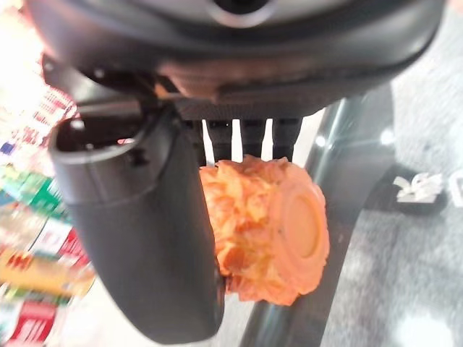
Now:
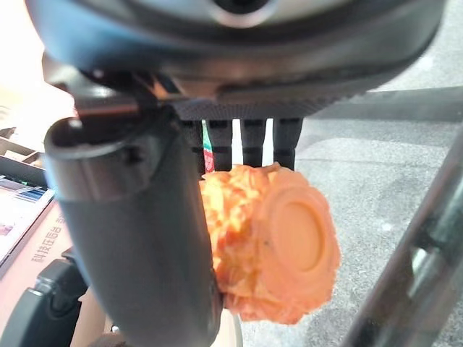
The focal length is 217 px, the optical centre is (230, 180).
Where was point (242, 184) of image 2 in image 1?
moved
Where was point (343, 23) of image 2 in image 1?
on the gripper
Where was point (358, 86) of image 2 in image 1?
on the gripper
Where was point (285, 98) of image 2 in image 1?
on the gripper
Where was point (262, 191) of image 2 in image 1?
moved
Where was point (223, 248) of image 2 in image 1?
moved
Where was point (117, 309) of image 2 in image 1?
on the gripper
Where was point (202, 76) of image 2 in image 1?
on the gripper
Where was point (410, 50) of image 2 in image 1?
on the gripper
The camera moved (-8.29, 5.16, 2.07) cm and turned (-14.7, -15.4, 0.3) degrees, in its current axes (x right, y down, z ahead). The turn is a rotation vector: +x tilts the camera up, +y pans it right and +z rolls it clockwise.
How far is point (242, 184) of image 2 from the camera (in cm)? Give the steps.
In image 1: it moved, so can't triangulate
Estimated depth ~ 9.9 cm
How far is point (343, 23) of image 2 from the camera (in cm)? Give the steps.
In image 1: it moves with the camera, so can't triangulate
Estimated depth ~ 4.0 cm
